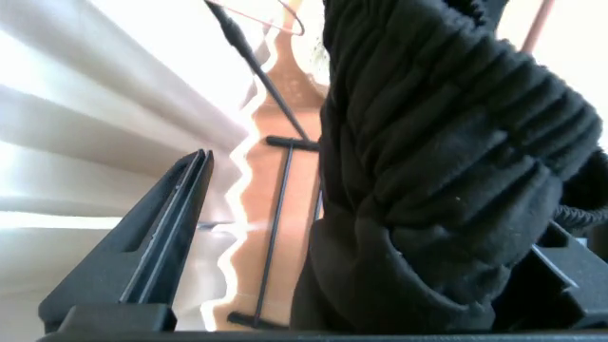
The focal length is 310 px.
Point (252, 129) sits 140cm from the camera.
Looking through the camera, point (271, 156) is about 139cm away.
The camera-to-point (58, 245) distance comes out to 62cm.
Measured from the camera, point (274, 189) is 136cm away.
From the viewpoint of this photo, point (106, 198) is 71cm away.
